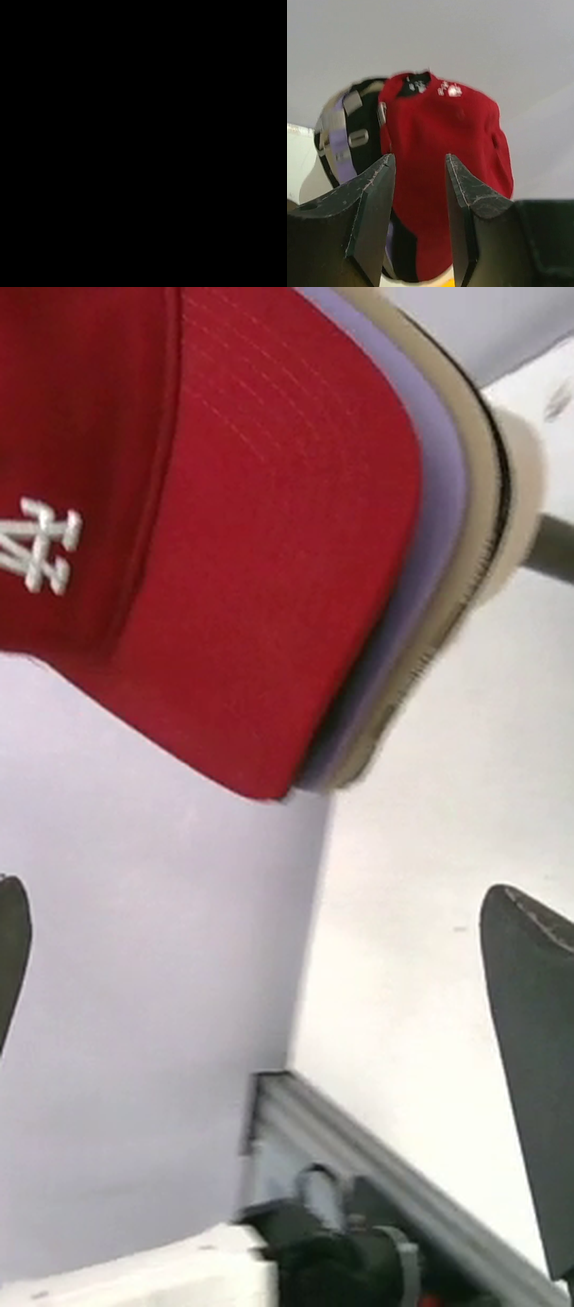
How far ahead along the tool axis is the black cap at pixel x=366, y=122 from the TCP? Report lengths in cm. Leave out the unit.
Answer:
8.0
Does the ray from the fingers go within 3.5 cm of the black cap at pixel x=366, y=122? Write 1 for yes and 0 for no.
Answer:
0
